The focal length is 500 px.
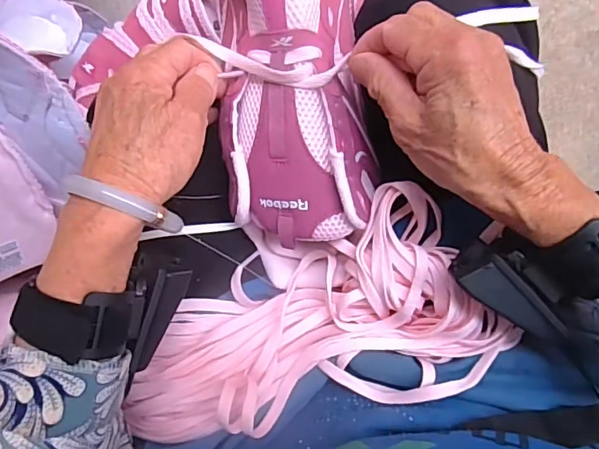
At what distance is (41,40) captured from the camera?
60.1 centimetres

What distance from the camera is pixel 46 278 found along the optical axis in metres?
0.246

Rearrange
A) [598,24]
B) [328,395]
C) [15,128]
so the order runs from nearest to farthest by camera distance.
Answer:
[15,128] → [328,395] → [598,24]

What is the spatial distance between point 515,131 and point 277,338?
200mm

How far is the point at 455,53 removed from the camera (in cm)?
23.8

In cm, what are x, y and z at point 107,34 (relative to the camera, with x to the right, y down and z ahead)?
(-21.9, -21.6, 55.0)

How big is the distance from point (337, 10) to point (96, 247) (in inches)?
8.19

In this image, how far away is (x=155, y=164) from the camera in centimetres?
25.3

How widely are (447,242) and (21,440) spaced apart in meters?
0.265

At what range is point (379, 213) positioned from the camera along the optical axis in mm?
318

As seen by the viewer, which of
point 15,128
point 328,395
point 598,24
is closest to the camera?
point 15,128

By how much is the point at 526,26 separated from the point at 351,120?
0.466ft

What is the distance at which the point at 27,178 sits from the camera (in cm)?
31.3

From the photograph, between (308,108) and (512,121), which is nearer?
(512,121)

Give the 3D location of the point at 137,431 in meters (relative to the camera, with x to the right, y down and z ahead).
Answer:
(-0.116, 0.147, 0.355)

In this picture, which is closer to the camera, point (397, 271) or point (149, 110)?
point (149, 110)

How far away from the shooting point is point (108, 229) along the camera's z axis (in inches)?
9.53

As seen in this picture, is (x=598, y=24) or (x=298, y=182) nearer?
(x=298, y=182)

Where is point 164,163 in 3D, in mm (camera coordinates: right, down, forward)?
(-70, -32, 254)

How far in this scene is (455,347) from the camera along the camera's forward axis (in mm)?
328

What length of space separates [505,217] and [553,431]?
6.16 inches

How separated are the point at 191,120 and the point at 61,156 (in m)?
0.104

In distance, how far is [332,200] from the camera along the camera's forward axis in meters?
0.311
